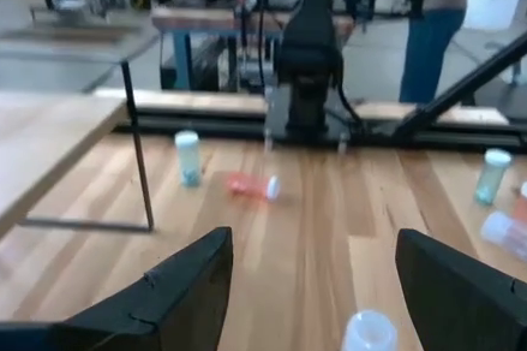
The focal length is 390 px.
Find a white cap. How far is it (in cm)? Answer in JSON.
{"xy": [371, 332], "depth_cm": 24.1}
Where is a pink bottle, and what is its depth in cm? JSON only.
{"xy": [245, 184], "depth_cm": 47.5}
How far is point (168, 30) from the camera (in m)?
1.464
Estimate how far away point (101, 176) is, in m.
0.488
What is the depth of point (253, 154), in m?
0.551
